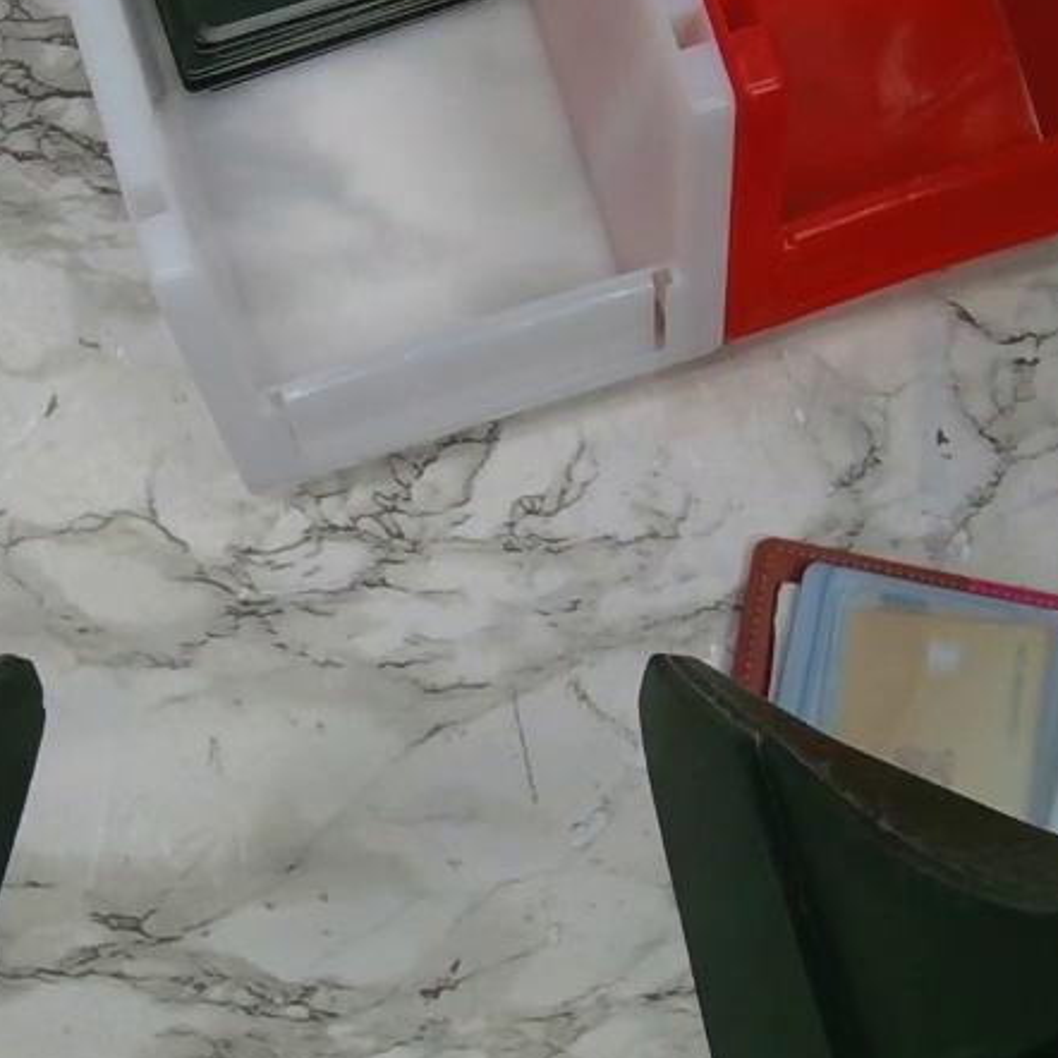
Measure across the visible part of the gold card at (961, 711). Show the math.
Real size: about 5.4 cm
Edges: (841, 693), (1040, 723)
Apparent size = sqrt((1040 - 841)^2 + (723 - 693)^2) = 201 px
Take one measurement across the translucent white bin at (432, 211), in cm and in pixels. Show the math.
Real size: about 11.8 cm
Edges: (139, 236), (720, 57)
Apparent size = sqrt((720 - 139)^2 + (236 - 57)^2) = 608 px
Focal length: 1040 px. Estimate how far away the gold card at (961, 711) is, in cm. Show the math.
Depth = focal length * real size / apparent size = 1040 * 5.4 / 201 = 27.9 cm
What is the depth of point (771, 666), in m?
0.28
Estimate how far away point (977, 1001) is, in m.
0.07
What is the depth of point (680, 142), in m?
0.21
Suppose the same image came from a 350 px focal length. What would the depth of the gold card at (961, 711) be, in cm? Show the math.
Depth = focal length * real size / apparent size = 350 * 5.4 / 201 = 9.4 cm
